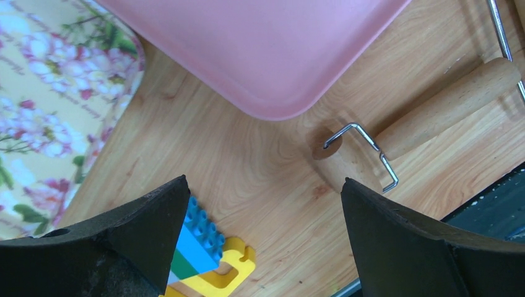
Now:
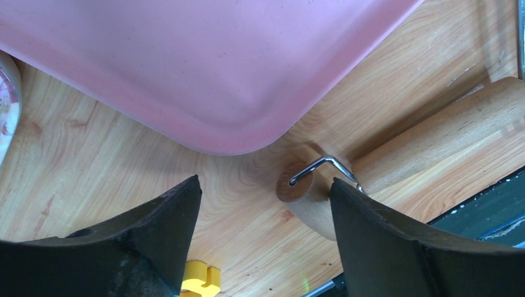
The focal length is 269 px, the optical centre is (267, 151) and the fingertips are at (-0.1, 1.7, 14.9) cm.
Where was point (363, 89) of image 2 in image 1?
[375, 74]
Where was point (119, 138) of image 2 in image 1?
[194, 109]
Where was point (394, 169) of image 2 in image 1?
[409, 133]
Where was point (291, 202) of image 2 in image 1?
[325, 159]
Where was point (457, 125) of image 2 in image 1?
[457, 95]
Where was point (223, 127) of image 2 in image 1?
[270, 101]
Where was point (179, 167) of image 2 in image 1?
[232, 137]
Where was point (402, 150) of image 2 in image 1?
[414, 118]
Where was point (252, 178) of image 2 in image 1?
[289, 151]
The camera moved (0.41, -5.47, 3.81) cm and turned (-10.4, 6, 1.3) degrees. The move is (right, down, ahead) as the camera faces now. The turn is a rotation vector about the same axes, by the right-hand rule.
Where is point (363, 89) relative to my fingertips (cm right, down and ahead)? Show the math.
In image 1: (375, 74)
Lens distortion: small
Without the rotation = (375, 74) rotated by (10.4, -6, -1.3) degrees = (348, 19)
Parallax in y = 19 - 89 = -70 px
Pixels from centre = 19 - 151 = -132 px
Depth = (focal length * move down - pixels from centre * move ahead) / parallax = (269 * (-5.47) - (-132) * 3.81) / (-70) = (-1471.43 - (-502.92)) / (-70) = -968.51 / (-70) = 13.8 cm
Right of the camera = (x - centre x) * depth / focal length = (363 - 267) * 13.8 / 269 = 4.9 cm
Down from the camera = (y - centre y) * depth / focal length = (89 - 151) * 13.8 / 269 = -3.2 cm
Offset = (right, down, depth) - fingertips = (4.9, -3.2, 13.8) - (-0.1, 1.7, 14.9) = (5.0, -4.9, -1.1) cm
Between the fingers? no
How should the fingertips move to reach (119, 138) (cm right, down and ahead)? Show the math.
In image 1: (194, 109)
Lens distortion: small
Without the rotation = (194, 109) rotated by (10.4, -6, -1.3) degrees = (157, 57)
Parallax in y = 57 - 138 = -81 px
Pixels from centre = 57 - 151 = -94 px
Depth = (focal length * move down - pixels from centre * move ahead) / parallax = (269 * (-5.47) - (-94) * 3.81) / (-81) = (-1471.43 - (-358.14)) / (-81) = -1113.29 / (-81) = 13.7 cm
Right of the camera = (x - centre x) * depth / focal length = (119 - 267) * 13.7 / 269 = -7.5 cm
Down from the camera = (y - centre y) * depth / focal length = (138 - 151) * 13.7 / 269 = -0.7 cm
Offset = (right, down, depth) - fingertips = (-7.5, -0.7, 13.7) - (-0.1, 1.7, 14.9) = (-7.4, -2.4, -1.2) cm
Between the fingers? no
